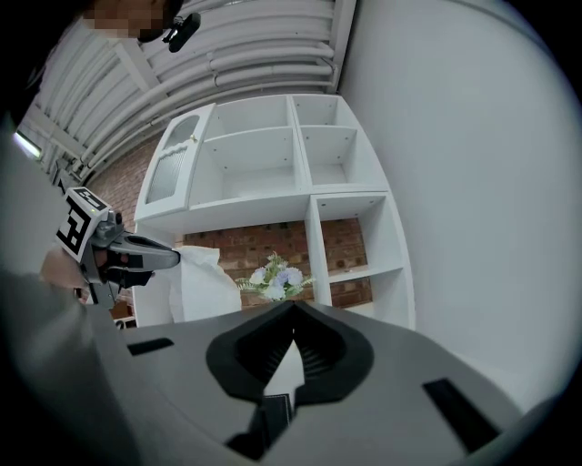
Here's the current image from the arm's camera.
Camera-to-spot at pixel (304, 271) range, in inches?

24.9 inches.

Camera-to-spot at pixel (323, 157) range, in inches?

25.3 inches.

Camera-to-spot at pixel (235, 199) range, in inches?

15.5 inches.

Camera-to-spot at pixel (409, 153) range, in inches?

19.6 inches.

Camera-to-spot at pixel (318, 121) range, in inches?

27.1 inches.

Camera-to-spot at pixel (263, 188) range, in inches?

25.8 inches.

I want to know how far the spot at pixel (406, 132) is from the camera. I need it in inches.

18.9 inches.

how far away is the spot at pixel (235, 199) from the spot at pixel (323, 157)
I need it in inches.

19.7 inches.

